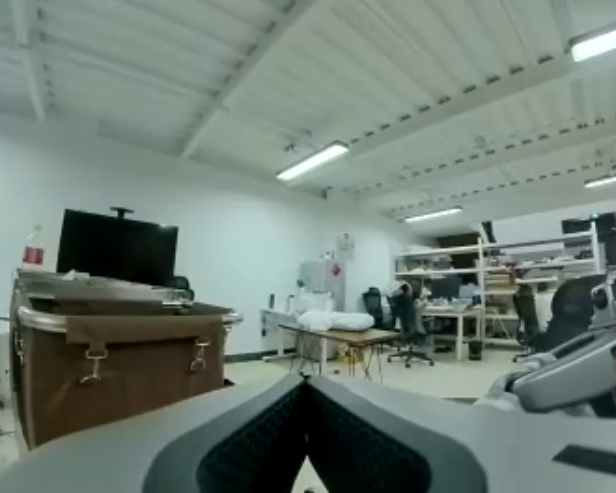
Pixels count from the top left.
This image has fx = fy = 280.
How far back from the lens is pixel 58,266? Roughly is fine. Tell me briefly. Answer: 2.2 metres from the camera.
how far away is the cart seen at 116,366 from the camera in this shot
Roughly is fine. Tell me briefly. Answer: The camera is 0.4 metres from the cart seen at 116,366.
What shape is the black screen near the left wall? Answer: rectangular
What is the distance between the camera and pixel 486,66? Roughly is fine. Tell me briefly. Answer: Approximately 1.9 metres.
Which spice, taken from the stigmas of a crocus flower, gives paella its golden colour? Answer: saffron
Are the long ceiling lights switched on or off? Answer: switched on
I'm wondering how far pixel 482,49 is from the cart seen at 116,366. Roughly is fine. Tell me briefly. Answer: Looks like 2.8 metres.
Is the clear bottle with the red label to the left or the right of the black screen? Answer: left
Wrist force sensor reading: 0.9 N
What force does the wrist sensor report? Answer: 0.9 N
